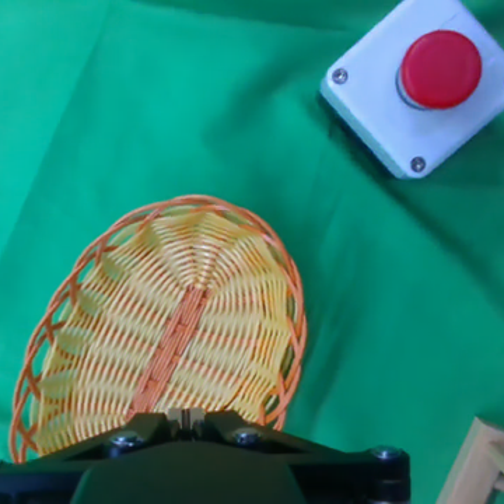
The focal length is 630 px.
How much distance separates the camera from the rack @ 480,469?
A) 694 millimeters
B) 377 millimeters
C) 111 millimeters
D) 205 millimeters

B

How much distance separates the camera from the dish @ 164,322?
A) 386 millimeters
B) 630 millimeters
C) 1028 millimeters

A

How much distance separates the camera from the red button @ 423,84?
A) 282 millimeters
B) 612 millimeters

A

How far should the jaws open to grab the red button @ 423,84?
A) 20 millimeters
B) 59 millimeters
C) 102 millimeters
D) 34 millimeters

D

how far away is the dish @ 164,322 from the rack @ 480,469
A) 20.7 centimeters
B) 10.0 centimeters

A

